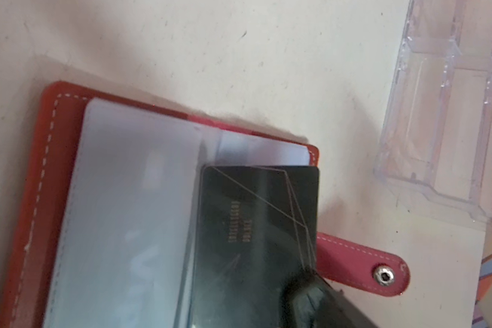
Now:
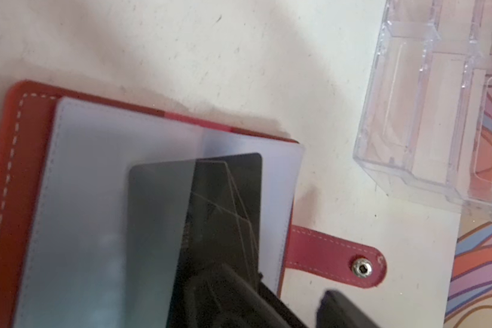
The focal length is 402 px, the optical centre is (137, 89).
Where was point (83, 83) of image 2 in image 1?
[119, 90]
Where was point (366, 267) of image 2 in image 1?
[388, 275]
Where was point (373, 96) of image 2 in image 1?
[394, 111]
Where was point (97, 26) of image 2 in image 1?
[132, 40]
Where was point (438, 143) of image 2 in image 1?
[461, 159]
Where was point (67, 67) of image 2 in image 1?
[105, 78]
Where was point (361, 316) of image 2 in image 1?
on the gripper
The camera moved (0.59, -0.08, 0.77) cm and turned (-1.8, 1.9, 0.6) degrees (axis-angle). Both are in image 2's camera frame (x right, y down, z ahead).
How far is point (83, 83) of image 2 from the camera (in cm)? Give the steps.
Match in image 1: (119, 90)
Lens distortion: small
With the camera's turn undone = (119, 90) rotated by (1.8, -1.9, -0.6) degrees = (106, 78)
Parallax in x = 106 - 83 = 23 px
Pixels from centre = 106 - 137 = -31 px
Depth = (focal length * move right - pixels from centre * move ahead) / parallax = (402 * 0.59 - (-31) * 0.77) / 23 = (237.18 - (-23.87)) / 23 = 261.05 / 23 = 11.3 cm
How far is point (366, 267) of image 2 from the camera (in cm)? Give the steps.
Match in image 1: (388, 275)
Lens distortion: small, but non-square pixels can throw off triangulation
Estimated depth ~ 19.5 cm
